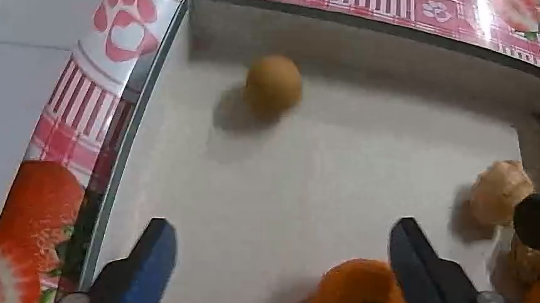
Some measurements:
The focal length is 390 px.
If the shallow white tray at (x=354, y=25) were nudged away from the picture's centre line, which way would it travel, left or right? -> right
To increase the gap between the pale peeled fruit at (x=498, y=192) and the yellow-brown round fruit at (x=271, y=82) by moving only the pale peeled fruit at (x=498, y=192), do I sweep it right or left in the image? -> right
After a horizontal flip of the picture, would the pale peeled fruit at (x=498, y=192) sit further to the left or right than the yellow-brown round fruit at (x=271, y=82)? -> left
